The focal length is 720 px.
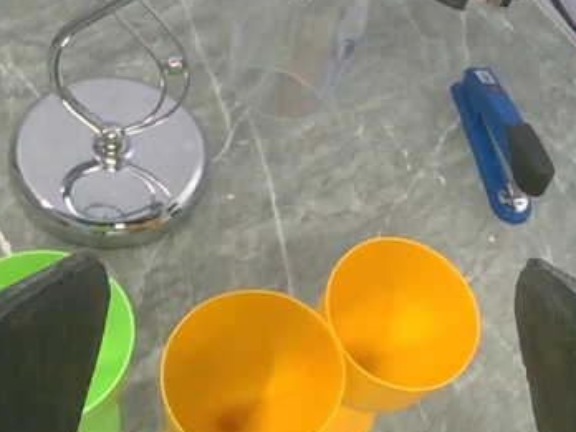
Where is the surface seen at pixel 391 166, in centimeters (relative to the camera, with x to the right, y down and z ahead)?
(9.1, -4.4, 61.6)

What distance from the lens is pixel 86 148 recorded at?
541 millimetres

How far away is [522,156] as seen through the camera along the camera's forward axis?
58.0 centimetres

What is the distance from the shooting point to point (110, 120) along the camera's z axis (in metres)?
0.55

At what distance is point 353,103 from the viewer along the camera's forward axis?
643 millimetres

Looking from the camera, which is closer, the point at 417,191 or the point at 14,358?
the point at 14,358

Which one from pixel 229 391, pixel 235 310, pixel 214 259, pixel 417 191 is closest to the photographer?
pixel 235 310

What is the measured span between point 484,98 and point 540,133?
8.5cm

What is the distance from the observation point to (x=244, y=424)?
43.6 cm

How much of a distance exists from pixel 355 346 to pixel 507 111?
0.926 feet

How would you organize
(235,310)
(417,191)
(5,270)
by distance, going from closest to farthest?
(5,270)
(235,310)
(417,191)

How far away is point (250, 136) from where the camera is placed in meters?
0.60

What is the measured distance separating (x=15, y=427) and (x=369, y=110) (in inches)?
22.00

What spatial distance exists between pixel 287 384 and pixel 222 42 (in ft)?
1.16

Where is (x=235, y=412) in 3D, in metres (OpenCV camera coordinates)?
(-0.030, 0.116, 0.433)

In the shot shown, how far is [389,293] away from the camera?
423mm

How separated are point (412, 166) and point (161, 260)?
0.766 ft

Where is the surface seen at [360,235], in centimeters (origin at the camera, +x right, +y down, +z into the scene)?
(6.0, 1.5, 57.6)

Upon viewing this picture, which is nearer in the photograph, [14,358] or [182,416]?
[14,358]

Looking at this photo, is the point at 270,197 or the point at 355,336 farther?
the point at 270,197

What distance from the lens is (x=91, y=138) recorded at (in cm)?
54.6

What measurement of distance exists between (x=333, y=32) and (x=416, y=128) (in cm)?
29.0

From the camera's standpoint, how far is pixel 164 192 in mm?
540
